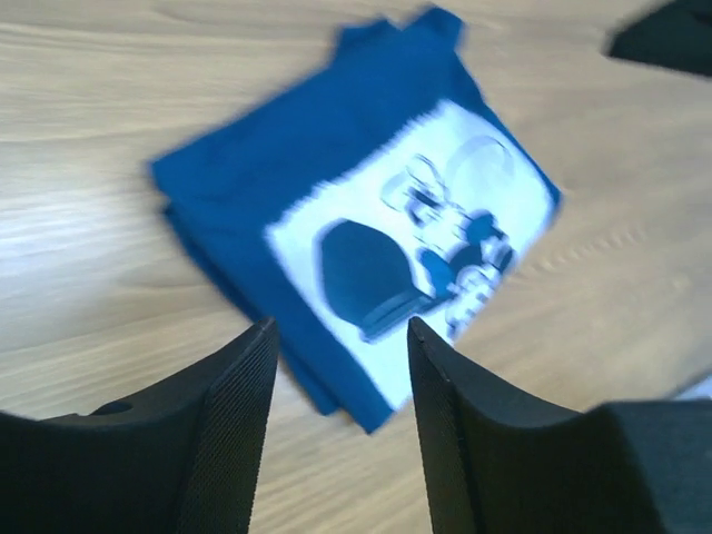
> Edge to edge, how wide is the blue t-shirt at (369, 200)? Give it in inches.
8.5 inches
